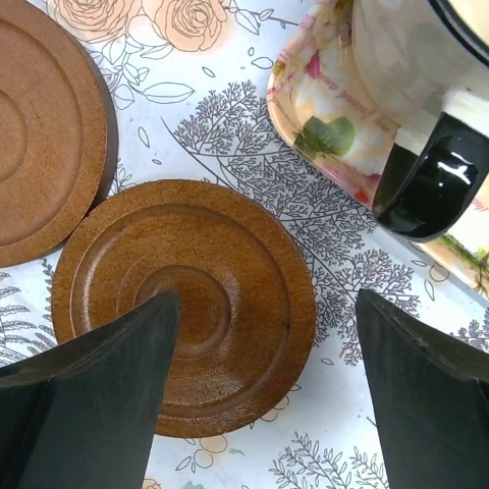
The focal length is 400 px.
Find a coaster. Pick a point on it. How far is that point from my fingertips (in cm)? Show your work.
Where the fingertips would meet: pixel (266, 300), depth: about 14.9 cm
Coaster: pixel (196, 238), depth: about 16.2 cm
Ahead = object depth - fingertip depth = 16.2 - 14.9 = 1.3 cm
Right of the fingertips: about -2.9 cm
Down from the fingertips: about -2.3 cm
Distance = sqrt(ahead^2 + right^2 + down^2) = sqrt(1.3^2 + (-2.9)^2 + (-2.3)^2) = 3.9 cm
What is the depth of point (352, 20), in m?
0.145
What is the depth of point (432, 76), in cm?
8.8
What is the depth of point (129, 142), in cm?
16.5
